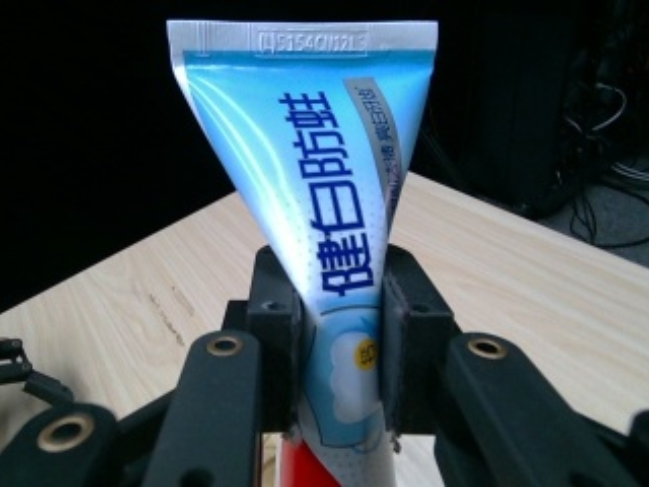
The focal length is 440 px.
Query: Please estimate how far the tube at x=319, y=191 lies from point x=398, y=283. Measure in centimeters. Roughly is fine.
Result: 2 cm
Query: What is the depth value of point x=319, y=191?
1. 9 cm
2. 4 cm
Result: 1
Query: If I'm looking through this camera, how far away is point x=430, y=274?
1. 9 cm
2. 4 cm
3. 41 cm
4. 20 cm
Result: 3
